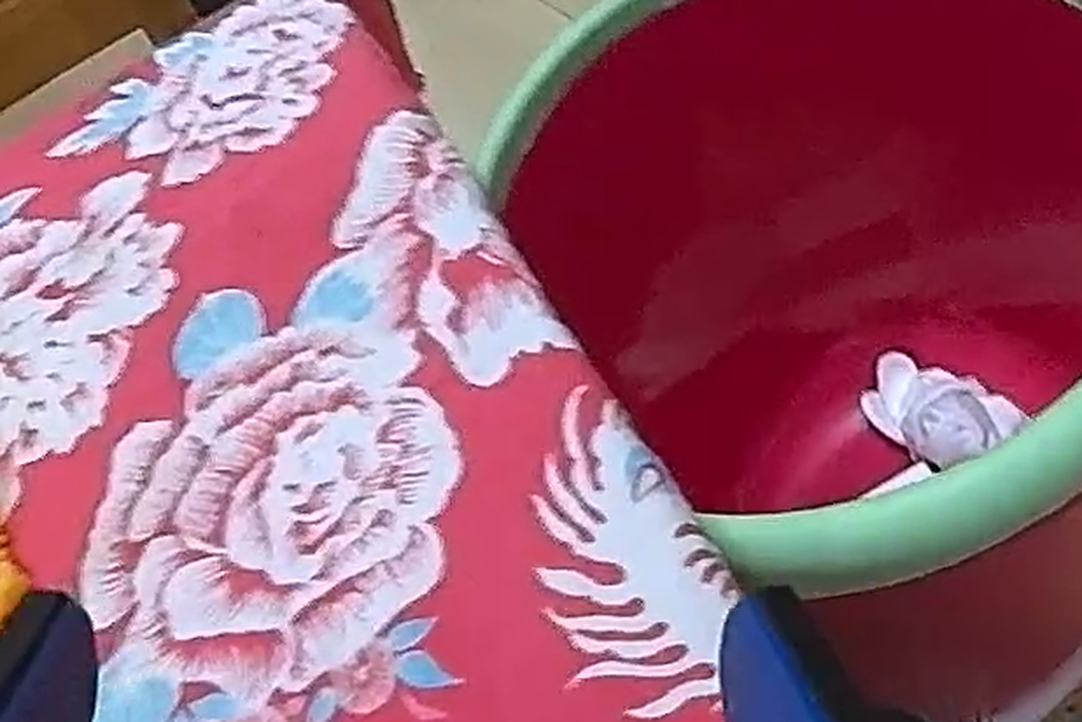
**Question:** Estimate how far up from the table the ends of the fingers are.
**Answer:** 3.4 inches.

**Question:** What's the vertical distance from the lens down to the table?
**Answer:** 7.7 inches.

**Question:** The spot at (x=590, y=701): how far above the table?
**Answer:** 0.0 inches.

